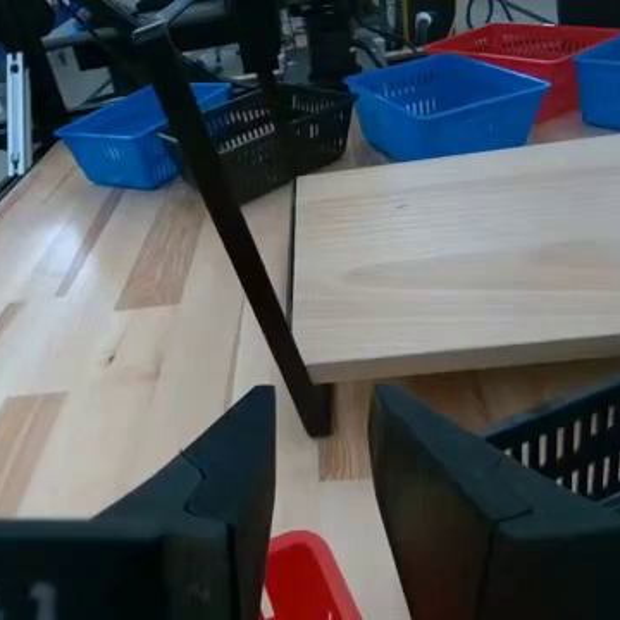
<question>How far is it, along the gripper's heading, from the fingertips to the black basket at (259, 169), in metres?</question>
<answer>Looks like 0.388 m.</answer>
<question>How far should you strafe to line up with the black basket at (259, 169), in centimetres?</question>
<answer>Just about 2.1 cm left.</answer>
